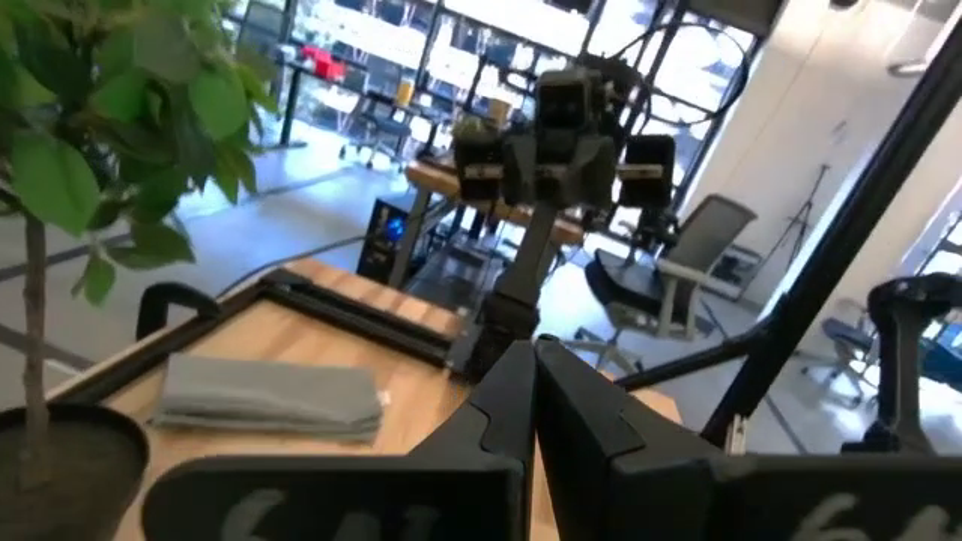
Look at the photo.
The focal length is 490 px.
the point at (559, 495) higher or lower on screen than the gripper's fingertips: lower
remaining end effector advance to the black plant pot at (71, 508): 143 millimetres
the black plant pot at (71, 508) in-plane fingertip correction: 277 millimetres left; 192 millimetres down
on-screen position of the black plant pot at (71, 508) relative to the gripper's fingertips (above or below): below
